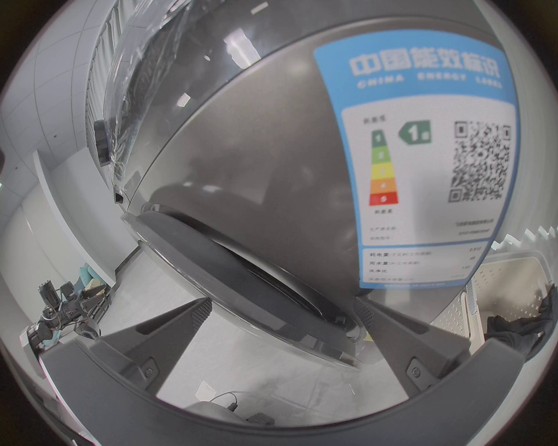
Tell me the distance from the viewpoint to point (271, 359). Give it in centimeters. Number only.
49.8
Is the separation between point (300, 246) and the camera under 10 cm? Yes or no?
yes
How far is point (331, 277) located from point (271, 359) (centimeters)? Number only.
67.8
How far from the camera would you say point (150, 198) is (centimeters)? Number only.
13.0
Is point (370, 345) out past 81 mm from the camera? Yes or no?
yes
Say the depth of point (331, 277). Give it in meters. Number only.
0.087
